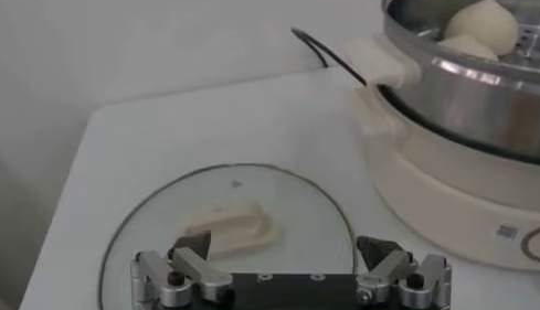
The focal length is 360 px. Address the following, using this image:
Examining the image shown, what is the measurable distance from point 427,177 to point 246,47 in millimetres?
408

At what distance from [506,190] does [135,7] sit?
55.4cm

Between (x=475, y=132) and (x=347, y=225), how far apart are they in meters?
0.176

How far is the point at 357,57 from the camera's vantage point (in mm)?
332

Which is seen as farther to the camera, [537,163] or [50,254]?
[50,254]

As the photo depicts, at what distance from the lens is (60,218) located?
0.452 m

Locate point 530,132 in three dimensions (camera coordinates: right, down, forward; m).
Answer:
(0.191, -0.016, 0.266)

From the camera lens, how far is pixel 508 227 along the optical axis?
0.325 metres

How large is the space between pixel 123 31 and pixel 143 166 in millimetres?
234

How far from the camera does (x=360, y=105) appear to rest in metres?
0.384

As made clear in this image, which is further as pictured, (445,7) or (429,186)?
(445,7)

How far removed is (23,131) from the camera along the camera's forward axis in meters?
0.650

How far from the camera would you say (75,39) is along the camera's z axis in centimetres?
57.8

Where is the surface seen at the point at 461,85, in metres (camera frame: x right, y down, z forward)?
(0.146, -0.053, 0.278)

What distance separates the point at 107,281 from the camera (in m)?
0.380

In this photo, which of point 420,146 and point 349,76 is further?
point 349,76

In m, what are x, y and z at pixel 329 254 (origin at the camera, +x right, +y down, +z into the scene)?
(0.063, 0.106, 0.388)

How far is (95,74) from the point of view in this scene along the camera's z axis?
2.025 feet

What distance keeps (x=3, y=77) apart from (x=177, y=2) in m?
0.314

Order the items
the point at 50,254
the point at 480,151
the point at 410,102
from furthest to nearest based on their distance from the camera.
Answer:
1. the point at 50,254
2. the point at 410,102
3. the point at 480,151

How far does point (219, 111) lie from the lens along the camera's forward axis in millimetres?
605

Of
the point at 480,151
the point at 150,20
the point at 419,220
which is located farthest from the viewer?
the point at 150,20

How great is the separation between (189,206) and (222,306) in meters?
0.309
